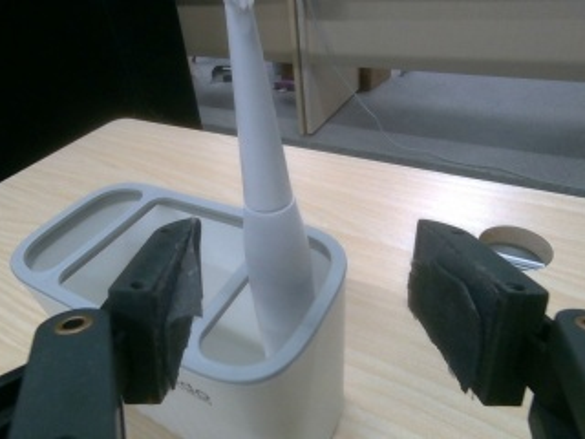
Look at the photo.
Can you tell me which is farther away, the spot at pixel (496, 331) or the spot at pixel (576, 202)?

spot at pixel (576, 202)

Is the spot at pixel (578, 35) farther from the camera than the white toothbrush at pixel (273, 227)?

yes

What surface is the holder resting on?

It is resting on a light wood-grain tabletop.

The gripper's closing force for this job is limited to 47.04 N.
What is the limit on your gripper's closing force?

47.04 N

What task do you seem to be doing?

I seem to be putting an electric toothbrush into a holder or taking it out.

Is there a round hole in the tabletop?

Yes, there is.

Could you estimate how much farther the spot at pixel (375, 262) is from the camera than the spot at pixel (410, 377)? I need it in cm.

7.5

